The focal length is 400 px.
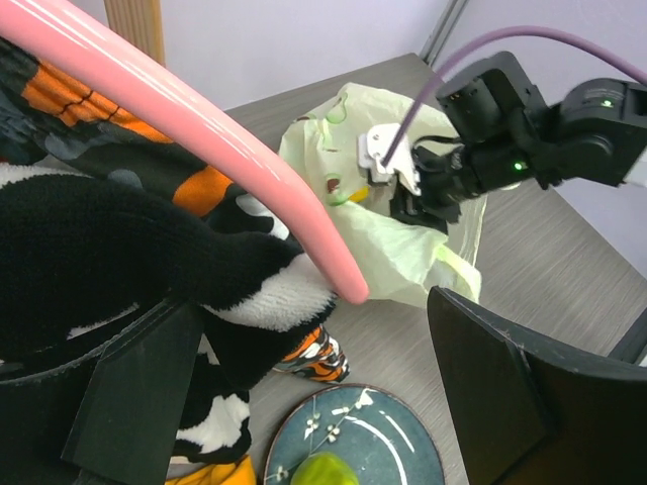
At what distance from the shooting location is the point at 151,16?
347mm

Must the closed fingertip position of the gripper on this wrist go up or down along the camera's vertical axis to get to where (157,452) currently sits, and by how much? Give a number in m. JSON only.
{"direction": "down", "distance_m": 0.038}

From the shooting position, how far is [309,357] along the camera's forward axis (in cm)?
43.7

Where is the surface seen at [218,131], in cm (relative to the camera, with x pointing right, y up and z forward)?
(-2.1, 2.2, 7.9)

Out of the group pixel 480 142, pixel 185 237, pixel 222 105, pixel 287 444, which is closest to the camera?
pixel 185 237

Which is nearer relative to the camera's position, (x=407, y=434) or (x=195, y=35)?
(x=407, y=434)

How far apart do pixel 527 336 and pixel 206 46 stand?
24.02 inches

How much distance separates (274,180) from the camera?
0.089 meters

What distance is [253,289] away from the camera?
0.377ft

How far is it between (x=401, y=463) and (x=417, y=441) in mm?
31

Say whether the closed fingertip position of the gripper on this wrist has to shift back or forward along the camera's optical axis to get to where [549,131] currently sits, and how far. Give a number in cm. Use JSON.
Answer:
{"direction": "forward", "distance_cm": 17.2}

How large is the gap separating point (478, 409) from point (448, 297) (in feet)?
0.118

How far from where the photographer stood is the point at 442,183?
40.9cm

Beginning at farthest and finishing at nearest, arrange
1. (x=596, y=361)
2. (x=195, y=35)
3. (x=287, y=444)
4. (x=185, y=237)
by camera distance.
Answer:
(x=195, y=35) > (x=287, y=444) > (x=185, y=237) > (x=596, y=361)

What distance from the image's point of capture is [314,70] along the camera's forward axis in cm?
75.9

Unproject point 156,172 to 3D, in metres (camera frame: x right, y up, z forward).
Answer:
(-0.048, 0.021, 0.113)

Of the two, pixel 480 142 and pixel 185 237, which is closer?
pixel 185 237

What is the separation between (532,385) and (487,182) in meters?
0.336

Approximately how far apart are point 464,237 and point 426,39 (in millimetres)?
592

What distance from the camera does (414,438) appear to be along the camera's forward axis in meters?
0.481

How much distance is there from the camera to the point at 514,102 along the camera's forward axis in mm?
324

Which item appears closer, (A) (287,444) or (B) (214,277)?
(B) (214,277)

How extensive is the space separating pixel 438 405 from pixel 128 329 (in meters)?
0.513

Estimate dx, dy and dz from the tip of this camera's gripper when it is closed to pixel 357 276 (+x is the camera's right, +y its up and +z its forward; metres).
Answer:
(0.013, 0.009, -0.031)

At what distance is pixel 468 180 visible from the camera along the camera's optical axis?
388 millimetres

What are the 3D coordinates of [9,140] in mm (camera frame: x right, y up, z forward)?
(-90, 30, 113)

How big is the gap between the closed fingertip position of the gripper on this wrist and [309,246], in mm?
48
